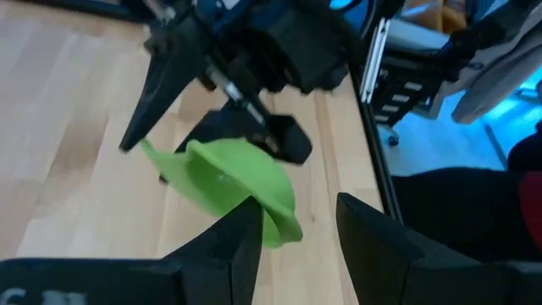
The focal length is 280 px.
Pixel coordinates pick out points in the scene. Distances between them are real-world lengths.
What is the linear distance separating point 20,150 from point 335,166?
439mm

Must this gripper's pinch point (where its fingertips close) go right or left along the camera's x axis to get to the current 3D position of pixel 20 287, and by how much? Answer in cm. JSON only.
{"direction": "left", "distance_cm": 4.4}

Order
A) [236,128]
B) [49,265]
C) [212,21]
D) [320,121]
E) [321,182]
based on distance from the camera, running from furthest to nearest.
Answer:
[320,121]
[321,182]
[236,128]
[212,21]
[49,265]

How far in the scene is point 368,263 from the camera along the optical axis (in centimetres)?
7.7

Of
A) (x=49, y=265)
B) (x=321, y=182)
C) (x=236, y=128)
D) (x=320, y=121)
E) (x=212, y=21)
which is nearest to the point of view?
(x=49, y=265)

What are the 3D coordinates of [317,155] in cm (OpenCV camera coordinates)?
(7.3, 0.1, 46.1)

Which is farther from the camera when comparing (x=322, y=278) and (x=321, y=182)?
(x=321, y=182)

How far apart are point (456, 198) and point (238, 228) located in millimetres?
768

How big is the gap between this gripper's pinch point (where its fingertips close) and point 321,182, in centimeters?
33.5

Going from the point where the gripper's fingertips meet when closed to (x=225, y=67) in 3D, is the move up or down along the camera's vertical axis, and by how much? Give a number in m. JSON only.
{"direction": "up", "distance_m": 0.084}

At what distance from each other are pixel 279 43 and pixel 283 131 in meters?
0.083

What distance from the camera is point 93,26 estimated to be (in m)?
0.464

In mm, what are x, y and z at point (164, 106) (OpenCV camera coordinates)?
(-80, -36, 200)

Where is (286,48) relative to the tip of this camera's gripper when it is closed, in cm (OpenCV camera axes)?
(-0.1, -9.2, 7.7)

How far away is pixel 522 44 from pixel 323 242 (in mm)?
909

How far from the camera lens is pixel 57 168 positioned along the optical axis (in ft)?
1.119

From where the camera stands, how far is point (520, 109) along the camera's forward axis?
184.8 cm

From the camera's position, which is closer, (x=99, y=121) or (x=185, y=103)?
(x=99, y=121)

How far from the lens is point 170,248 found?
0.332 meters

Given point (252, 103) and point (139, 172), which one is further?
point (139, 172)

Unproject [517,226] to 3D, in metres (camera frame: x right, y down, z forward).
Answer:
(0.529, 0.155, 0.587)

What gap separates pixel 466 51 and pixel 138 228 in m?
0.722

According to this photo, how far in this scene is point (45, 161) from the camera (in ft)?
1.119

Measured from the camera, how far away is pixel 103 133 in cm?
37.9

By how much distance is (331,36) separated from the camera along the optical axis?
193 millimetres

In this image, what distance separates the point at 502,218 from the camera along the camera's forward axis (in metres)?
0.615

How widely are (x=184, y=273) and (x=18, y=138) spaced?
1.453ft
